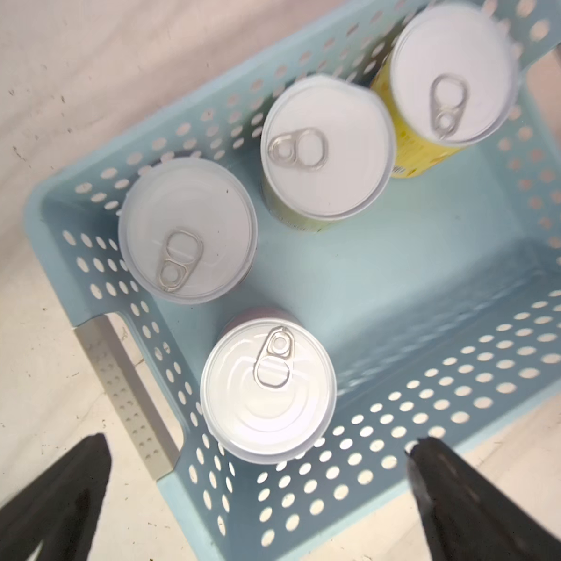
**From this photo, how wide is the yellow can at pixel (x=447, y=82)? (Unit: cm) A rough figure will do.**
8 centimetres

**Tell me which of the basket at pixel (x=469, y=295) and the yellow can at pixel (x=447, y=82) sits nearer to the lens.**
the yellow can

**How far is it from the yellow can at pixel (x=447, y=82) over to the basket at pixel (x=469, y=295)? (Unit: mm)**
142 millimetres

